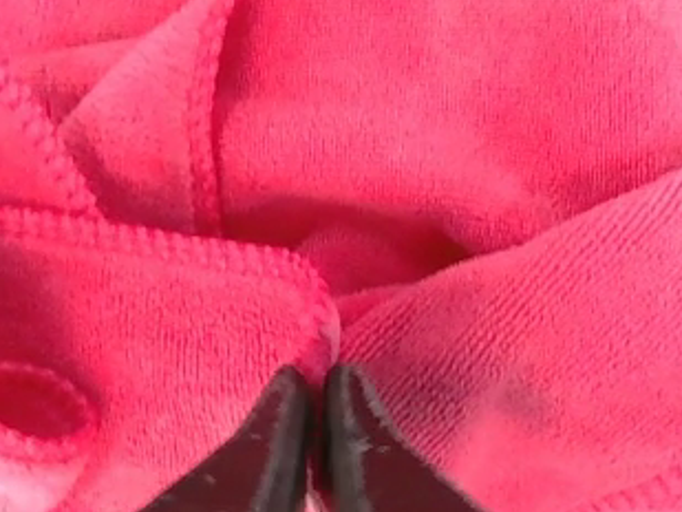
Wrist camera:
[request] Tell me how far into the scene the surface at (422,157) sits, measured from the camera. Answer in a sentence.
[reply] The surface at (422,157) is at a depth of 16 cm.
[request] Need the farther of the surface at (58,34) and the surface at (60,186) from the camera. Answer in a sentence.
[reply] Ranking the surface at (58,34) and the surface at (60,186) by depth, the farther comes out as the surface at (58,34).
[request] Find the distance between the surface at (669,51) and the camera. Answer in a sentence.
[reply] In camera coordinates, the surface at (669,51) has a depth of 14 cm.
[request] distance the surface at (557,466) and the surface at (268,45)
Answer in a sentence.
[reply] Going straight from the surface at (557,466) to the surface at (268,45) covers 9 cm.
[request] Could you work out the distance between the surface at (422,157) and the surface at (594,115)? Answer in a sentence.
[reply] The Euclidean distance from the surface at (422,157) to the surface at (594,115) measures 3 cm.
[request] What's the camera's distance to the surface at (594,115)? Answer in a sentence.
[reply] Relative to the camera, the surface at (594,115) sits at a depth of 15 cm.
